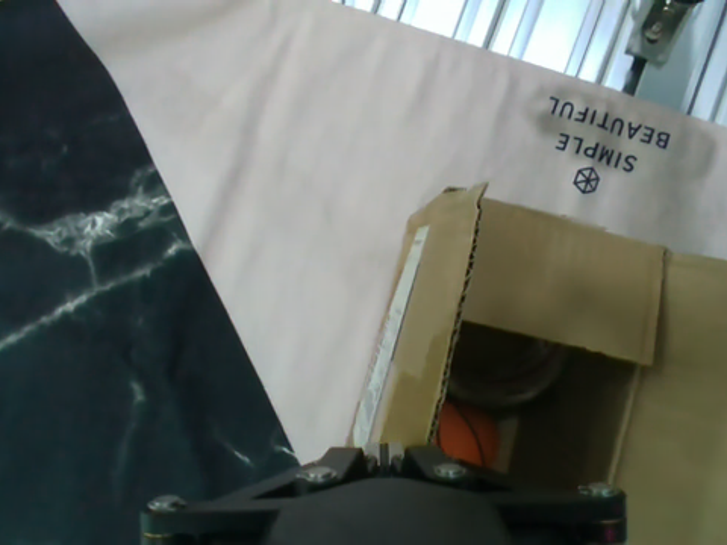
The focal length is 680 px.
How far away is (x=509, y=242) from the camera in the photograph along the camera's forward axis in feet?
1.001

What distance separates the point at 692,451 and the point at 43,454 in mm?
393

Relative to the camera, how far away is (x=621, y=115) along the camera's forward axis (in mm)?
448

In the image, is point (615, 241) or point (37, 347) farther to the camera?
point (37, 347)

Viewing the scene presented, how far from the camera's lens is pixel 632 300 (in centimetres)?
30.1

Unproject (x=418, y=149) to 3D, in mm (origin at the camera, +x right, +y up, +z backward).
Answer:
(37, 83, -456)

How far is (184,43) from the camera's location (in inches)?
18.26

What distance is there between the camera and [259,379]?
456 millimetres

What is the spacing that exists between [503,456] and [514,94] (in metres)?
0.238

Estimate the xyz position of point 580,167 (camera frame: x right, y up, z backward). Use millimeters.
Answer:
(145, 70, -449)

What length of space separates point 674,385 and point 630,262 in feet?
0.185

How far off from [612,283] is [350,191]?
205 millimetres

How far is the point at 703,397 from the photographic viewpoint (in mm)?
281

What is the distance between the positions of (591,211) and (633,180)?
3.5cm

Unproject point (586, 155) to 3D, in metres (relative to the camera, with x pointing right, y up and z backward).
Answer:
(0.149, 0.078, -0.449)

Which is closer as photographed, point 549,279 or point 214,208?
point 549,279

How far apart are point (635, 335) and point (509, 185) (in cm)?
17.7

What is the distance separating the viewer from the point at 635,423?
29.4cm

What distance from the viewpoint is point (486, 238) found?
0.305 m

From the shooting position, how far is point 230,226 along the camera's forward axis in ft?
1.508

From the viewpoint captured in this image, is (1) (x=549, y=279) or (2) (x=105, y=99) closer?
(1) (x=549, y=279)
